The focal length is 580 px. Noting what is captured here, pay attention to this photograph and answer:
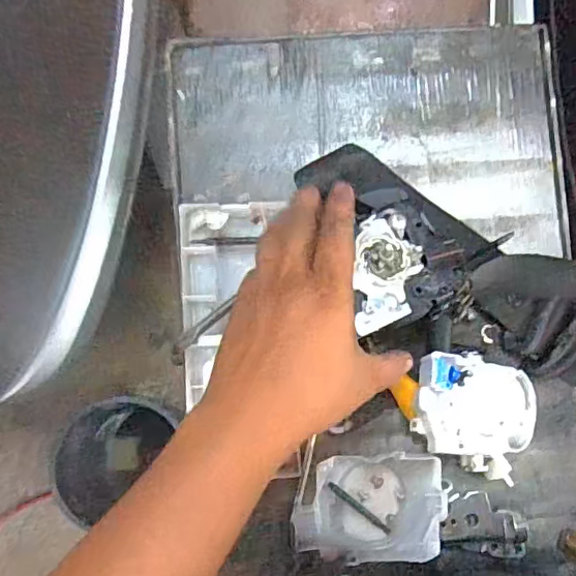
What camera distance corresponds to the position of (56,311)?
996mm

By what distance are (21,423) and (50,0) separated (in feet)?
2.918

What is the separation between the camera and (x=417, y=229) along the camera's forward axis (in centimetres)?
41.9

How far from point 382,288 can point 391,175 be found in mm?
128

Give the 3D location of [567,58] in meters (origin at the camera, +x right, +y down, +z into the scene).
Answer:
(0.470, -0.383, 0.961)

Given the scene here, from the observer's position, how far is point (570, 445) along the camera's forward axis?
0.442 meters

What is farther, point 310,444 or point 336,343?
point 310,444

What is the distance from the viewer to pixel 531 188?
1.606ft

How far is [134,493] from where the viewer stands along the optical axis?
1.058 feet

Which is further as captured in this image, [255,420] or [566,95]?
[566,95]

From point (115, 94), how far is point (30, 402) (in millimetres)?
723

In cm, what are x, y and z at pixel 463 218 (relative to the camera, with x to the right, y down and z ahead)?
(15.2, -5.9, 49.0)

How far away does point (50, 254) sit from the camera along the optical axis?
1054 mm

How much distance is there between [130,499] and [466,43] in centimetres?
45.3

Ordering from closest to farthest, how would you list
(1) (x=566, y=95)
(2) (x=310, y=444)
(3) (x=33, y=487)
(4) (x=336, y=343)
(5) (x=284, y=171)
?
(4) (x=336, y=343) < (2) (x=310, y=444) < (5) (x=284, y=171) < (1) (x=566, y=95) < (3) (x=33, y=487)

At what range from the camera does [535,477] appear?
0.442 m

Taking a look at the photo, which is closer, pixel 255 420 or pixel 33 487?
pixel 255 420

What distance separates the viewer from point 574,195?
96.8 centimetres

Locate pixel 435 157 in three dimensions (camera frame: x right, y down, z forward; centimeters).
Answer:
(13.0, -11.2, 50.5)

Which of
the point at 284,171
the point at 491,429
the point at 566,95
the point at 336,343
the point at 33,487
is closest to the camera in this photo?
the point at 336,343

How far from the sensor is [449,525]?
1.402 ft

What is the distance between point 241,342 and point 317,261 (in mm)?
69

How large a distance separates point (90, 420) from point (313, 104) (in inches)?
35.41
